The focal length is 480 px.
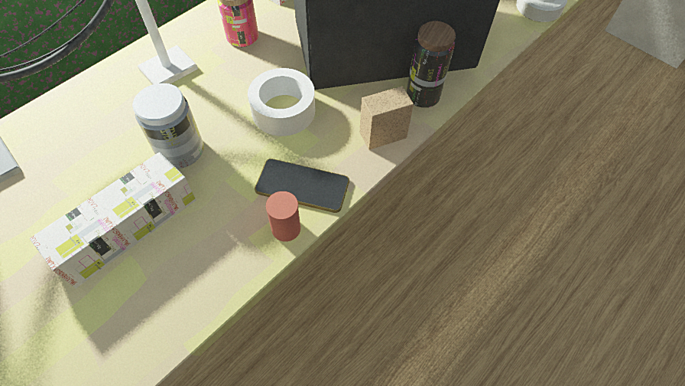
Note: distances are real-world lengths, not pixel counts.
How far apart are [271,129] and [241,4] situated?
241 mm

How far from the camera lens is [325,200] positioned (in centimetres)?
75.8

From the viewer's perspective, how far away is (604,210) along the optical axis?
1.809 m

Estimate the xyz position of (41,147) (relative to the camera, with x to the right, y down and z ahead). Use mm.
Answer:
(-508, -77, 813)

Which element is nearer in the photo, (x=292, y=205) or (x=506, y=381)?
(x=292, y=205)

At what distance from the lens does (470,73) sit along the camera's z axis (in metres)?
0.916

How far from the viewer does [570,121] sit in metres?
2.032

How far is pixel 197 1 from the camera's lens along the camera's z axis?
1234 mm

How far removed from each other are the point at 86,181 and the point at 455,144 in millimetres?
1479

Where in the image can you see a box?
(385,117)

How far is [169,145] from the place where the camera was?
0.734 metres

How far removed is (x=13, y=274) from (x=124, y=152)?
0.803ft

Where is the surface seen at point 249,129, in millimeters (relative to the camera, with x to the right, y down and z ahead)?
(-162, -111, 840)

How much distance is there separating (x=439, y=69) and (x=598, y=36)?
1.940m

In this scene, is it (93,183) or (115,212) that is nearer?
(115,212)

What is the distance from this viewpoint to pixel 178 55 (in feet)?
2.982

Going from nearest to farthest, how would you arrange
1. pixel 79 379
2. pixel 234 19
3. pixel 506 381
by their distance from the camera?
1. pixel 79 379
2. pixel 234 19
3. pixel 506 381

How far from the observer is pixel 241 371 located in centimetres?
149.2

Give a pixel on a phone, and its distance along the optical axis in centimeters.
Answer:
(303, 184), 77.2 centimeters
